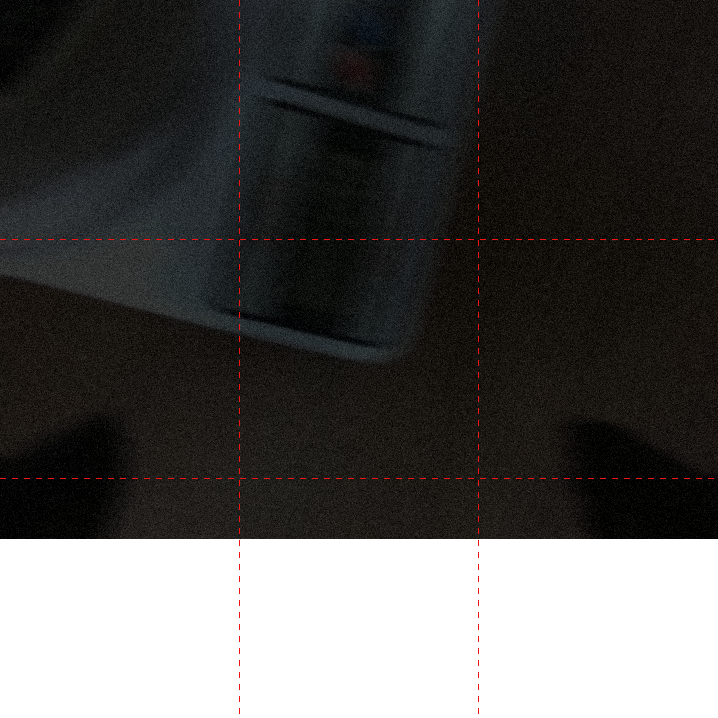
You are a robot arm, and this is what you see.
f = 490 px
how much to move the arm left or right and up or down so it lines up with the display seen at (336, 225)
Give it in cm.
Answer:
0.7 centimeters left; 1.7 centimeters up
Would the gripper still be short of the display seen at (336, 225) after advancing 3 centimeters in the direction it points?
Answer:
yes
